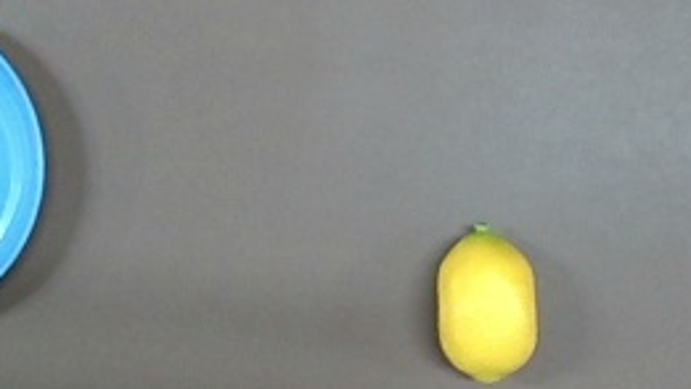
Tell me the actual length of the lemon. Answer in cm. 9 centimeters
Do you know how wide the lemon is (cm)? 6 centimeters
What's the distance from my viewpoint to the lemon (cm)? 58 centimeters
